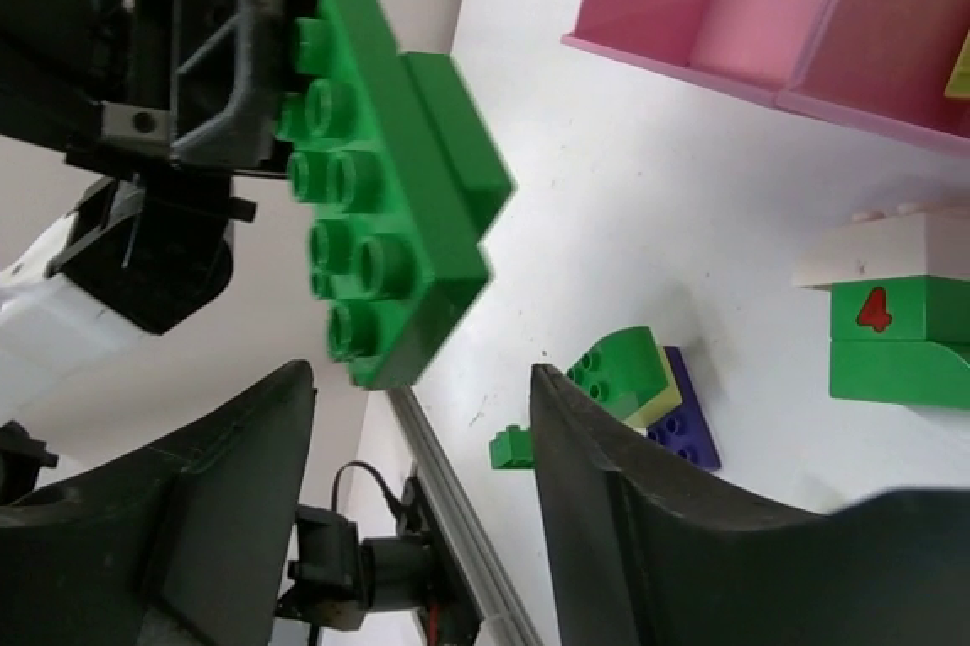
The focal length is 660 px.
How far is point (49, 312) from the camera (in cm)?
30.0
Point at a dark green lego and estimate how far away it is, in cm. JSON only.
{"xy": [398, 169], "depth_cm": 9.7}
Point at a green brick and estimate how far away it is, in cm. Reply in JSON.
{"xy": [905, 309], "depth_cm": 19.6}
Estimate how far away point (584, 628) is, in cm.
8.8
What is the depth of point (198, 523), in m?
0.081
